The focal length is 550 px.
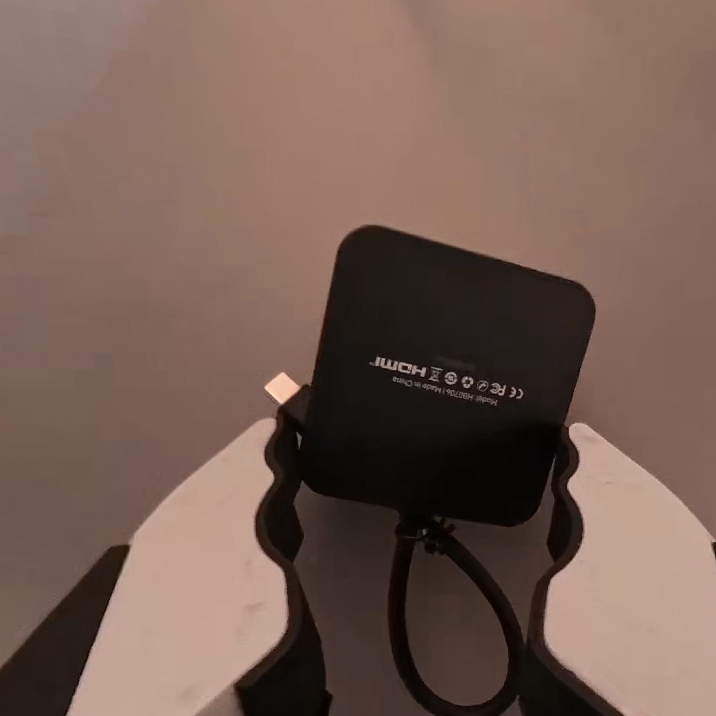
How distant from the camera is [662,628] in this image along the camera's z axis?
64 millimetres

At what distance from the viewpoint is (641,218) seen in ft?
0.531

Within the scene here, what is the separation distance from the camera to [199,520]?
0.095m

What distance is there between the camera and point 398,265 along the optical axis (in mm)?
125

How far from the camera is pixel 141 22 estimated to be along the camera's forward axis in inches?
7.59

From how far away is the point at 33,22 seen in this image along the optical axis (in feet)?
0.647

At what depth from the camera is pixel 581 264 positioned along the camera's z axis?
162mm

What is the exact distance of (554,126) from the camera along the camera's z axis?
6.69 inches

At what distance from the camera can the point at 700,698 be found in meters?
0.054
